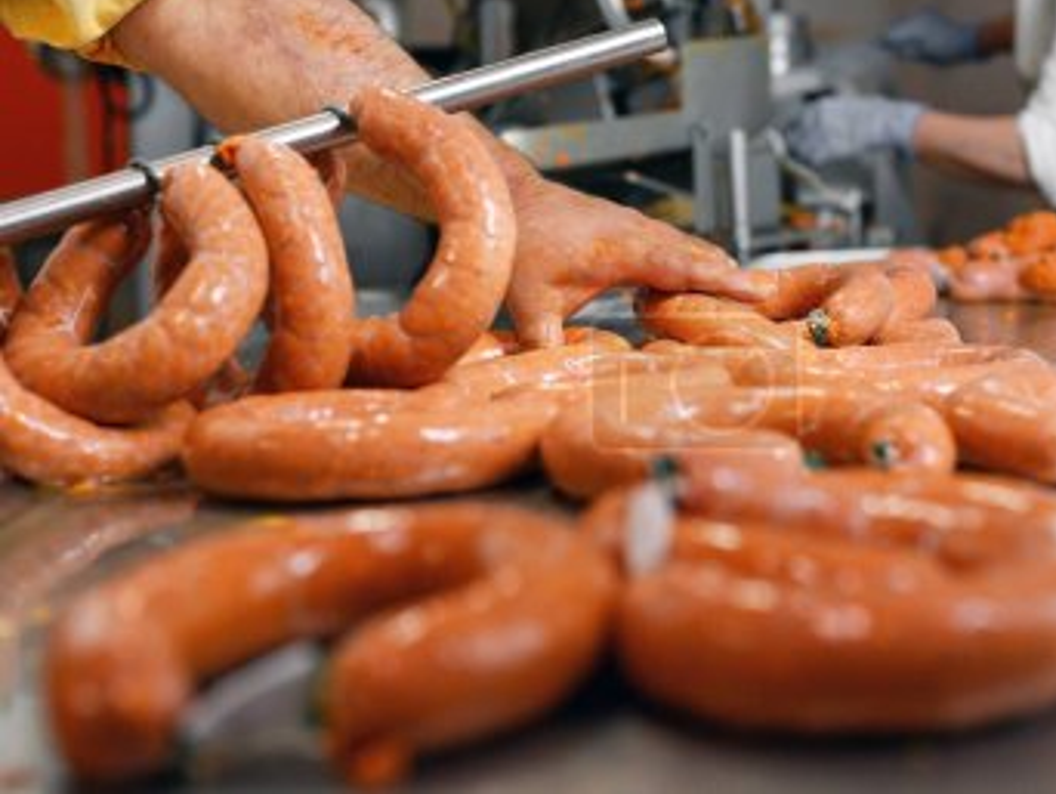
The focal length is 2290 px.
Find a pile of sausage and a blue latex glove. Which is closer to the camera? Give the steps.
Pile of sausage: pixel (1039, 267), depth ≈ 230.5 cm
Blue latex glove: pixel (853, 128), depth ≈ 296.3 cm
Depths: 230.5 < 296.3
Closer: pile of sausage
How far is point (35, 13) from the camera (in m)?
1.823
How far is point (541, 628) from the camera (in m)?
1.266
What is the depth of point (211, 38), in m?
1.800
